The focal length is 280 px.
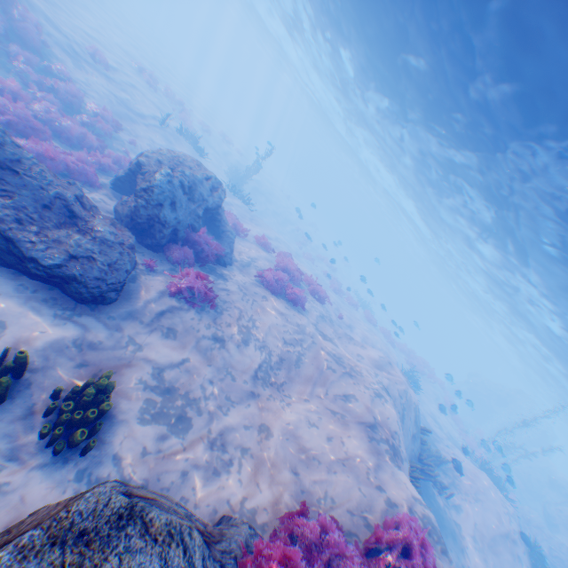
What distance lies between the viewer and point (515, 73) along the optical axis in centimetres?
955

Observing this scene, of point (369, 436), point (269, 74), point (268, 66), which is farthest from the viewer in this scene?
point (269, 74)

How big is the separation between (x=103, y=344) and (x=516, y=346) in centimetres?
4970

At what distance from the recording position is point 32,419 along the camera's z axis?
427 centimetres

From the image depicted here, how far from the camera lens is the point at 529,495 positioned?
28.8 m

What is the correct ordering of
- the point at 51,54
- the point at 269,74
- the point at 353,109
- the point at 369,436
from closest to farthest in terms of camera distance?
the point at 369,436 → the point at 51,54 → the point at 353,109 → the point at 269,74

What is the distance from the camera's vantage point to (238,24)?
6378cm

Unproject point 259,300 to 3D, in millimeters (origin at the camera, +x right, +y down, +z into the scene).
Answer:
(-915, 616, 10648)

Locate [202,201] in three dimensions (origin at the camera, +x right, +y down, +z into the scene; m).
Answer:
(-2.94, -3.01, 10.30)

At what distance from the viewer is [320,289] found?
1642 centimetres

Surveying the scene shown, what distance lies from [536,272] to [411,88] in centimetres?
1400

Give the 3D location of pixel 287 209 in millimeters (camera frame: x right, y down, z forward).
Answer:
(573, -10761, 40750)

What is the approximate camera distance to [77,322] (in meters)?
5.68

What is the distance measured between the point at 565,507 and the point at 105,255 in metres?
37.7

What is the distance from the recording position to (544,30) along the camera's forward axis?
25.6 ft

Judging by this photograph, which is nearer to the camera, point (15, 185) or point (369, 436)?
point (15, 185)

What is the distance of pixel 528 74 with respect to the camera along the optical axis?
9.14 meters

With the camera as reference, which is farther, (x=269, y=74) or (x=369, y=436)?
(x=269, y=74)

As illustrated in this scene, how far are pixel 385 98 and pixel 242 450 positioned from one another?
23675 millimetres

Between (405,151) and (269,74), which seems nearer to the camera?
(405,151)

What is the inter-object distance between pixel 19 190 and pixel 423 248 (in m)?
54.6

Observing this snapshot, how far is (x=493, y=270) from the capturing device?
83.4 ft

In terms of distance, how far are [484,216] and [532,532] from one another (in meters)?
22.5
